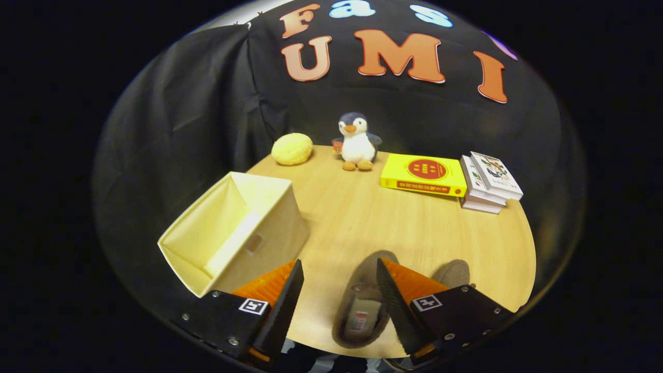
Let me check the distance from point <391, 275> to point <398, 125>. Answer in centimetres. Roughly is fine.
About 73 centimetres apart.
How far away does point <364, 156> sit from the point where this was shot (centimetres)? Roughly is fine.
Close to 57 centimetres.
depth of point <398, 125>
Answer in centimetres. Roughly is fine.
66 centimetres.
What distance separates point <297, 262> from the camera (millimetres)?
Looks like 130 millimetres.
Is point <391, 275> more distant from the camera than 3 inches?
yep
